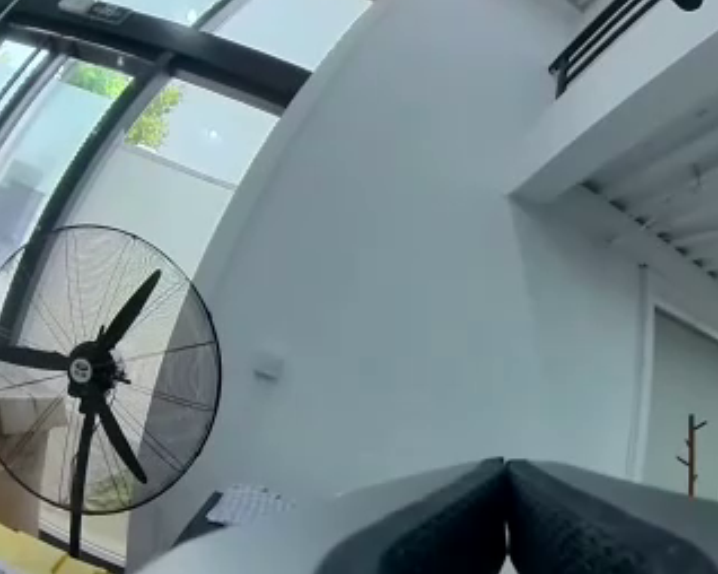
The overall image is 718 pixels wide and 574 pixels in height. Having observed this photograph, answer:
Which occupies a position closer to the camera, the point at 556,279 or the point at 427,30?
the point at 556,279

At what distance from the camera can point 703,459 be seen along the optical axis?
6.484 feet

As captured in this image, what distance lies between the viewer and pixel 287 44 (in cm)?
262.0

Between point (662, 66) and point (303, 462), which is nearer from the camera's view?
point (662, 66)

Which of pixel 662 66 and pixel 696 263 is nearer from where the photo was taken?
pixel 662 66

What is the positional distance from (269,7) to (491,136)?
2.33 meters

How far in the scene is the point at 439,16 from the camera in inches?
93.58

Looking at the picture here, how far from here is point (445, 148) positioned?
2077 mm

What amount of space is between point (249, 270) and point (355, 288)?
1.718ft

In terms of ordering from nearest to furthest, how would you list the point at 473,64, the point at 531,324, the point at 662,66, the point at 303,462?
the point at 662,66 < the point at 303,462 < the point at 531,324 < the point at 473,64

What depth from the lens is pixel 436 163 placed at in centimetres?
204.1

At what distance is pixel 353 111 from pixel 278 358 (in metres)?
1.47

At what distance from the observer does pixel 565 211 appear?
2.06 m

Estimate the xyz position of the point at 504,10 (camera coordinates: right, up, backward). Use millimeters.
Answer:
(1148, 2727, -2564)

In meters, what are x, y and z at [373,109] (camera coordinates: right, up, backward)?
(0.034, 1.108, -2.075)

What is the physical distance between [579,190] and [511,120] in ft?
2.46

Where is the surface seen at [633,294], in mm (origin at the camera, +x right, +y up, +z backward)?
(2082, -69, -2049)

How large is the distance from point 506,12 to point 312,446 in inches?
151.10

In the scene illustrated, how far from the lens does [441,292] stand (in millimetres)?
1858

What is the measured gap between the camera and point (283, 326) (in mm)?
1723

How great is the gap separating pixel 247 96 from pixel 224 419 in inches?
84.27

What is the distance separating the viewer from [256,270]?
1770 millimetres

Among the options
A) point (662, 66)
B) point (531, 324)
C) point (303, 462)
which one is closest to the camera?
point (662, 66)
